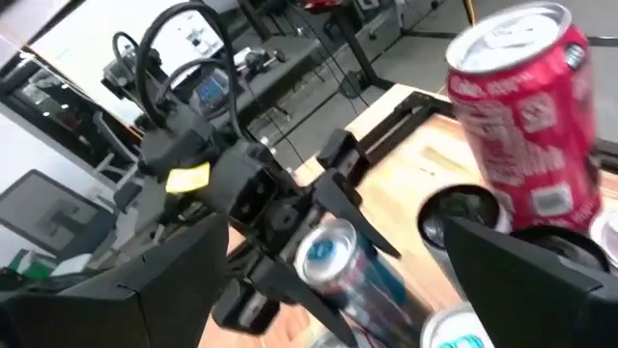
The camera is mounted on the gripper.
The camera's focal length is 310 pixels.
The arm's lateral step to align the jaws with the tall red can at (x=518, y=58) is 8.2 cm to the right.
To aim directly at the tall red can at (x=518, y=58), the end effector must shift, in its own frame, up.
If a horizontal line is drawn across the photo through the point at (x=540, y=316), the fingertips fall above it.
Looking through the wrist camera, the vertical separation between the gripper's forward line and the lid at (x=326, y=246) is 7.1 cm down.
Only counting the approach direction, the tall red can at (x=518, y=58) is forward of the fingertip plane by 5.5 cm.
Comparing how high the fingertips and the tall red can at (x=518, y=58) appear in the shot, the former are lower.
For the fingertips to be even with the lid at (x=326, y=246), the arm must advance 9.5 cm.
